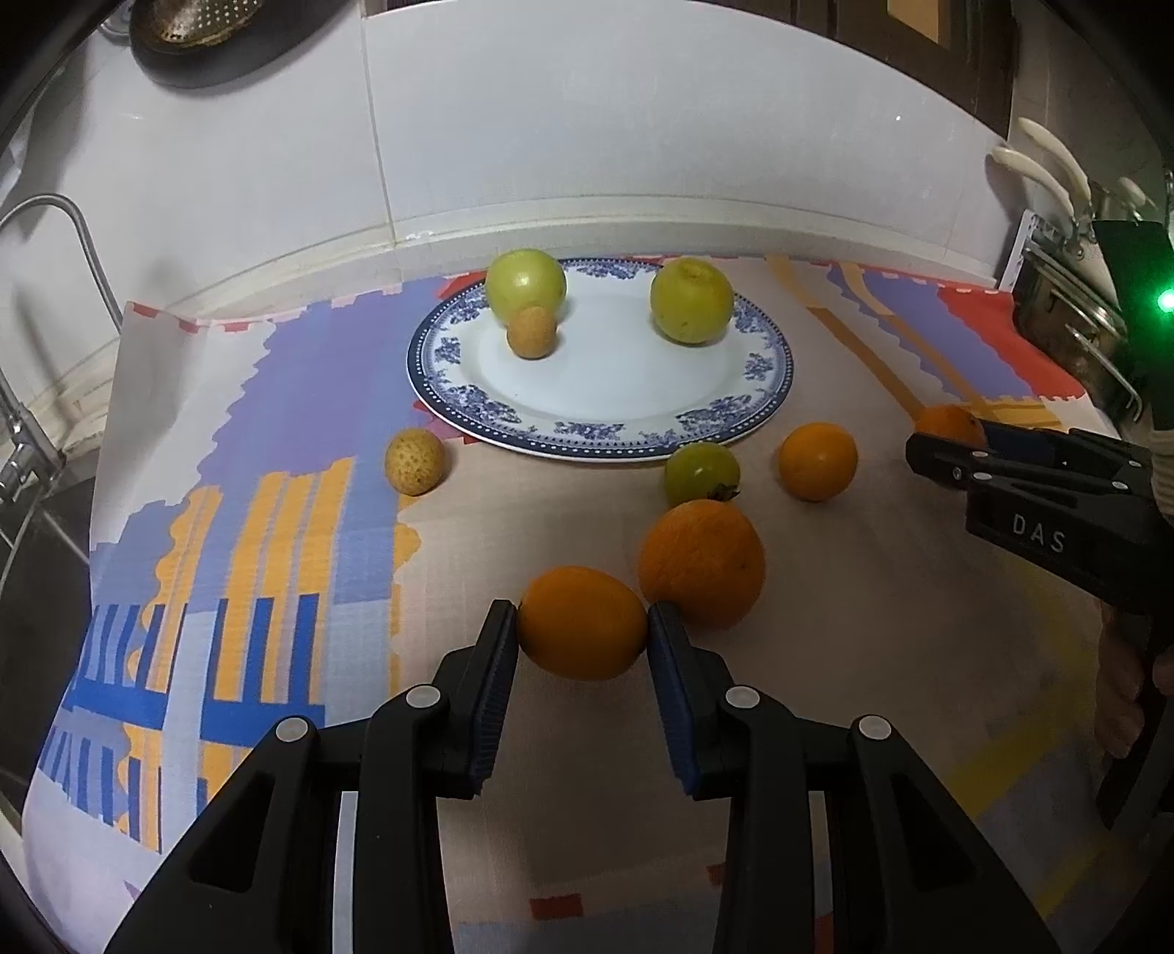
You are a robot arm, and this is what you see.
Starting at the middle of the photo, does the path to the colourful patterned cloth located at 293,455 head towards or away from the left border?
towards
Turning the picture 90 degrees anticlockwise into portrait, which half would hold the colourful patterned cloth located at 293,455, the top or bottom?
bottom
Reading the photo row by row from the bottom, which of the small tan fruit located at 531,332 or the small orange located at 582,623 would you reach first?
the small orange
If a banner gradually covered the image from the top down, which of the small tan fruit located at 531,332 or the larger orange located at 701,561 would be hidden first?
the small tan fruit
